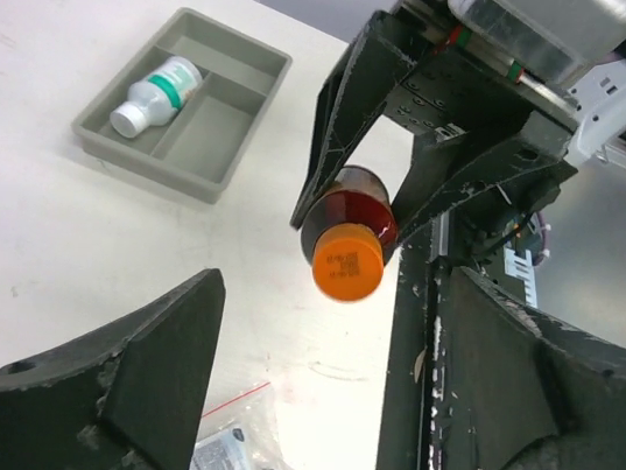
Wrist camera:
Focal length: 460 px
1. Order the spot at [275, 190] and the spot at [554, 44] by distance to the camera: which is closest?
the spot at [554, 44]
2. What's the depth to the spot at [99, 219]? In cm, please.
40 centimetres
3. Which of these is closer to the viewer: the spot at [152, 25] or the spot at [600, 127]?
the spot at [600, 127]
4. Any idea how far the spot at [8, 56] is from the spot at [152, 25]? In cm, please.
16 centimetres
